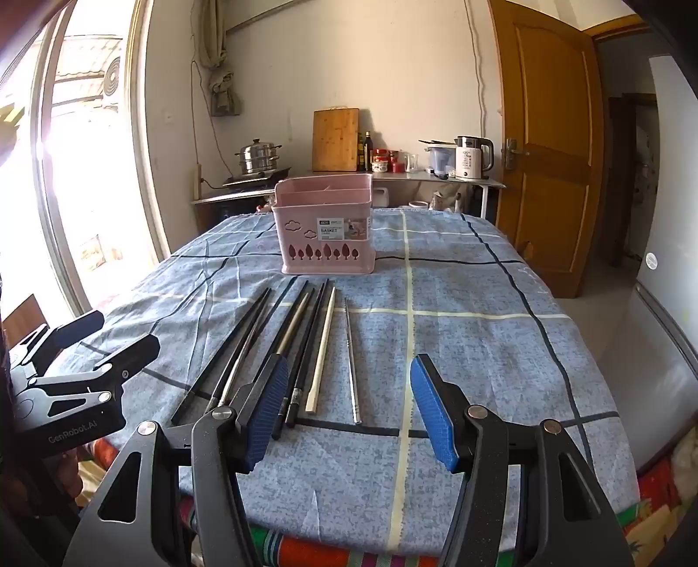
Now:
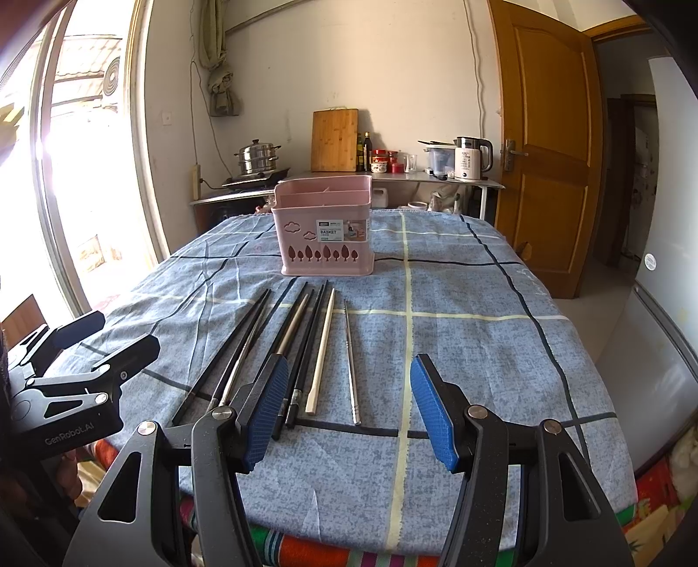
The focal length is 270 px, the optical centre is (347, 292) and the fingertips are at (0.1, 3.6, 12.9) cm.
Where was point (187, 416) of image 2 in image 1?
[187, 415]
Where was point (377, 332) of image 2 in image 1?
[378, 330]
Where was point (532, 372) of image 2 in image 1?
[534, 371]
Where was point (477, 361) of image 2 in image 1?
[479, 359]
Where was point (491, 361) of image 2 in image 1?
[493, 360]
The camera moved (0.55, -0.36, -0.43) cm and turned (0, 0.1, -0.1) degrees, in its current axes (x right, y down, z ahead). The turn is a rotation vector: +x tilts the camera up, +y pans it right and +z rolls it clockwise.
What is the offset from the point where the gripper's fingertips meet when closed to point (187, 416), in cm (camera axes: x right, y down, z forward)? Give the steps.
Same point in image 1: (187, 415)
Lens distortion: too large to triangulate
Depth by eye ≈ 19.6 cm
Right of the camera ≈ -14.7 cm
Down from the camera ≈ 11.3 cm
From the fingertips = (right, down, depth) - fingertips = (-14.7, 11.3, 19.6) - (0.1, 3.6, 12.9) = (-14.8, 7.7, 6.7) cm
Between the fingers? no
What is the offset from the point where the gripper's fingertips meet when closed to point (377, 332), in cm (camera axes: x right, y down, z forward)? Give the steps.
Same point in image 1: (378, 330)
Lens distortion: small
Corrected for the turn = (378, 330) rotated by (0, -0.1, 0.1) degrees = (377, 330)
Shift in y = 330 - 332 = -2 px, too small to triangulate
Depth by eye ≈ 28.8 cm
Right of the camera = (x - centre x) · depth / focal length = (377 - 347) · 28.8 / 270 = 3.2 cm
Down from the camera = (y - centre y) · depth / focal length = (332 - 292) · 28.8 / 270 = 4.3 cm
From the fingertips = (right, down, depth) - fingertips = (3.2, 4.3, 28.8) - (0.1, 3.6, 12.9) = (3.1, 0.7, 15.9) cm
Between the fingers? no
